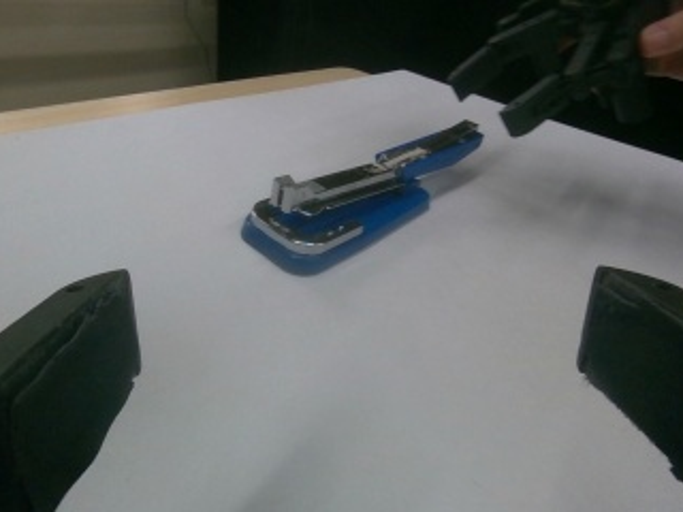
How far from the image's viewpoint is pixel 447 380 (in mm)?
206

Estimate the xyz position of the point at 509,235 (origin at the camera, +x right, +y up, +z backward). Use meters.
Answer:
(0.113, 0.014, -0.321)

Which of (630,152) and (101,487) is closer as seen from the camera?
(101,487)

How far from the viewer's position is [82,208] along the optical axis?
257 millimetres

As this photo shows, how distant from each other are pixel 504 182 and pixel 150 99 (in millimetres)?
334

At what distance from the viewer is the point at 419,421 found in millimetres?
186

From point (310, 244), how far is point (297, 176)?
0.108m

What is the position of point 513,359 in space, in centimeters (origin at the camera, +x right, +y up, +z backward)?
(8.1, -4.9, -22.5)

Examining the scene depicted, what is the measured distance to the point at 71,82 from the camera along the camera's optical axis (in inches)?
54.90

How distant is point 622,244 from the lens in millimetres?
342

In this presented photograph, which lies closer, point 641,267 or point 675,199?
point 641,267

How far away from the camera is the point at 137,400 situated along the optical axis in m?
0.169

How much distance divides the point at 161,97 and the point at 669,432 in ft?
1.535

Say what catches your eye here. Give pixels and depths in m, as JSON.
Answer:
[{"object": "stapler", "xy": [351, 197], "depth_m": 0.273}]

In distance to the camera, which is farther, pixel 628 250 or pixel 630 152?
pixel 630 152

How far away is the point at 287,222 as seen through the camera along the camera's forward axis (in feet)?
0.826

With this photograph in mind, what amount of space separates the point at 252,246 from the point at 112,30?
1.515m

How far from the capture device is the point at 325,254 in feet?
0.819
